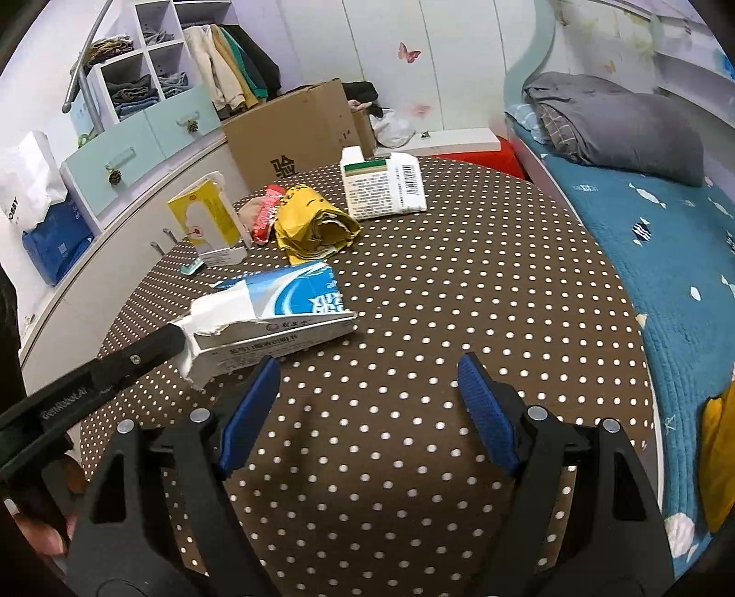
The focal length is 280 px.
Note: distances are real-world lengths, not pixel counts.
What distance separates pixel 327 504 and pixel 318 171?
16.70 inches

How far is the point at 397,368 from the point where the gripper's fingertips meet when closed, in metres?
0.03

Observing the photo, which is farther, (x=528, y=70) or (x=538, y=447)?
(x=528, y=70)

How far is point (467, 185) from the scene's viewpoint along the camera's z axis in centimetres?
27.2

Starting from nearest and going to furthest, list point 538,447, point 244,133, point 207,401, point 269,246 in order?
point 538,447 < point 207,401 < point 269,246 < point 244,133

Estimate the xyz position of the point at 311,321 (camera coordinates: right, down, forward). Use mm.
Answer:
(-32, 21, 157)

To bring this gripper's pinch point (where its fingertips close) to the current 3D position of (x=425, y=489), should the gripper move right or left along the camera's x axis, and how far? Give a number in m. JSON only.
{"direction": "right", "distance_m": 0.024}

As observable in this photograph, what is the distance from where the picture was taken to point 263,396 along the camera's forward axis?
9.5cm

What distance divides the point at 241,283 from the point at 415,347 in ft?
0.38

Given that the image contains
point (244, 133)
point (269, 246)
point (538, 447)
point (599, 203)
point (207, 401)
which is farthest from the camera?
point (244, 133)

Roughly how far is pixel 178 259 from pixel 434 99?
1.51m

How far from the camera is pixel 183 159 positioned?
88.3 cm

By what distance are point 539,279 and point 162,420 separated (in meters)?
0.29

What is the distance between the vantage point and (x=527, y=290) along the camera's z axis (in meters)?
0.16

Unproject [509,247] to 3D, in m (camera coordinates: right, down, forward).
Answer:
(0.105, -0.027, 0.194)

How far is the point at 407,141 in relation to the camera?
4.458 feet

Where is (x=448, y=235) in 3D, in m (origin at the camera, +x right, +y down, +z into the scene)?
(0.064, -0.039, 0.221)

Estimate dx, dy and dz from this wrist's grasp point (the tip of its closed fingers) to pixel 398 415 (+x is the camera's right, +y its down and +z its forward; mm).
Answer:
(13, 29, 1)

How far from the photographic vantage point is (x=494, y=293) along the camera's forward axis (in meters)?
0.17

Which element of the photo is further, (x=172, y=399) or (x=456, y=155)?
(x=456, y=155)

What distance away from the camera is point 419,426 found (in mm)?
123

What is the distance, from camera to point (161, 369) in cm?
19.1

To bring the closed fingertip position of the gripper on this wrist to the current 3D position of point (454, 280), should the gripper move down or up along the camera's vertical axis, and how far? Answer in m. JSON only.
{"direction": "up", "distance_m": 0.039}

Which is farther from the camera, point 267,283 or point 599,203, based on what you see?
point 599,203

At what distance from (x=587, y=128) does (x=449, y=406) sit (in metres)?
1.11

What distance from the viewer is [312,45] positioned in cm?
114.0

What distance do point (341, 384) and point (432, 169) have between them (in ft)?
0.90
